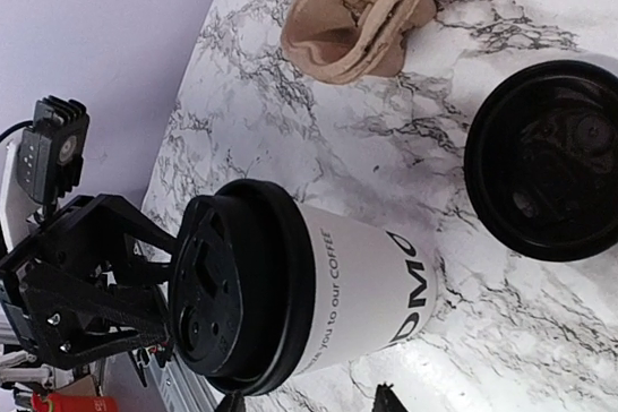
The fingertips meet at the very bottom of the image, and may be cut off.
Sideways distance, fingertips to the black lid located at column 560, row 155? Answer in centimetres. A rough figure will do. Digits only. Count right as positive.
12

Please state the horizontal and vertical adjustment that aligns the gripper's axis with the cup located at column 286, row 289. Answer in centimetres. A rough figure will do. Digits only. Count right and up as positive.
[-1, 1]

Does pointing the jaws straight at the black lid located at column 560, row 155 require an upward or a downward shift in the gripper camera image?
up

remaining TCP advance to the cup located at column 286, row 289? Answer in centimetres. A rough figure will do. Digits only.
4

If we only count the gripper's forward direction, how far is the black lid located at column 560, row 155 from the fingertips? Answer in centimetres. A rough figure will do. Digits only.
9

